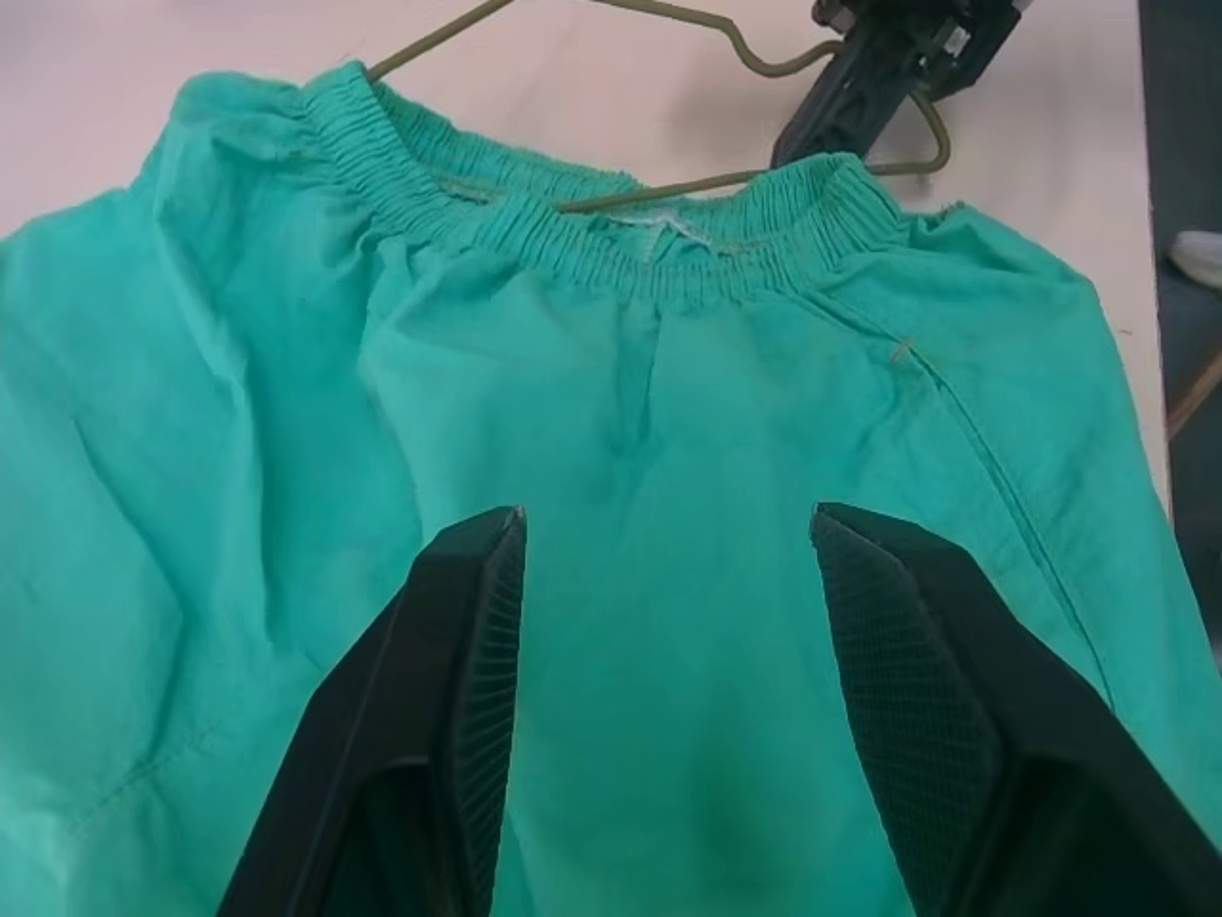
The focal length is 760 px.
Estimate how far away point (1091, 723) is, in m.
0.06
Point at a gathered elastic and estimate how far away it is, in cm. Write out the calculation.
Location: (447, 186)
Opposite edges: (324, 147), (876, 250)
Size in the image = sqrt((876 - 324)^2 + (250 - 147)^2) = 562 px
True size ≈ 18.2 cm
Distance from the camera = focal length * true size / size in the image = 760 * 18.2 / 562 = 24.6 cm
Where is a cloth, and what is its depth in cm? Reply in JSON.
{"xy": [333, 339], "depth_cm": 22.3}
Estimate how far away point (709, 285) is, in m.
0.23
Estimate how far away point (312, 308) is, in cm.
22.6
